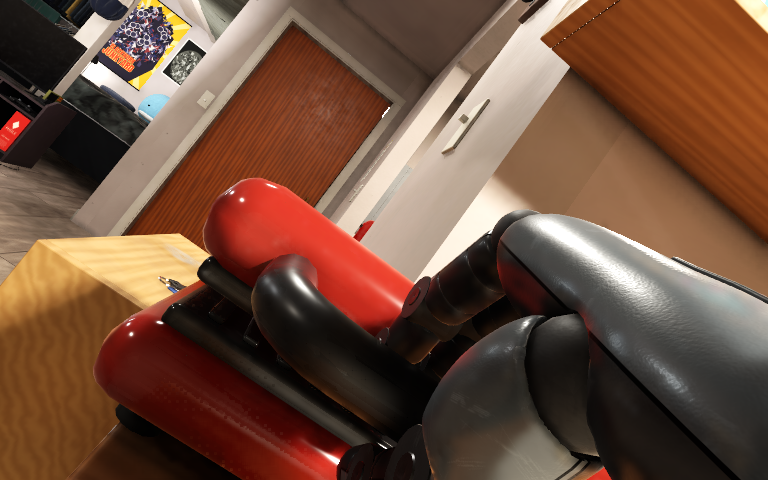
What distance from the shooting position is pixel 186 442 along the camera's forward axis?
0.189 meters

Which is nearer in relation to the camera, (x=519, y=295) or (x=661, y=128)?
(x=519, y=295)

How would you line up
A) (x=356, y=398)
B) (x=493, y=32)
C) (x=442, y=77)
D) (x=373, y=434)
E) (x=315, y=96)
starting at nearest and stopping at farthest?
(x=356, y=398)
(x=373, y=434)
(x=493, y=32)
(x=442, y=77)
(x=315, y=96)

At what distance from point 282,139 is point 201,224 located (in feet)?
2.763

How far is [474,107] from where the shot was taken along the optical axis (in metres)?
0.939

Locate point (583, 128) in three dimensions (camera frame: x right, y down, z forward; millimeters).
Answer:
(238, -133, 569)

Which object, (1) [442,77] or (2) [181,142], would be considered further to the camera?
(2) [181,142]

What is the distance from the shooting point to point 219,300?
9.64 inches

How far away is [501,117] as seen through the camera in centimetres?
70.7

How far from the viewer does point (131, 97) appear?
605.8cm

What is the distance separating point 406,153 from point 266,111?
4.822 feet

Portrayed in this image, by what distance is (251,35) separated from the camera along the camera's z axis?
3375mm

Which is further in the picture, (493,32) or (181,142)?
(181,142)

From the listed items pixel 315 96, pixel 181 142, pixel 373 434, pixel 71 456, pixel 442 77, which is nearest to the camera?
pixel 373 434

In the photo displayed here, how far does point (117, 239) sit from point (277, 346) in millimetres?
664

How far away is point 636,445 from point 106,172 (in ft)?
15.864

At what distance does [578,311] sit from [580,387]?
0.014m

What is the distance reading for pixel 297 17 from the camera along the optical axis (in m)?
3.416

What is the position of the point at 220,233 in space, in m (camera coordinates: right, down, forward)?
(-0.065, -0.003, 0.189)

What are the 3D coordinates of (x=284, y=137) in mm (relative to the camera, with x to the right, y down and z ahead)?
(-728, -750, 3490)

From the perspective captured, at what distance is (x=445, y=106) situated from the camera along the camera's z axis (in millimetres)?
2501

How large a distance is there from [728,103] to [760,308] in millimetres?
499

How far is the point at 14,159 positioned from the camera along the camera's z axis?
346.5 cm
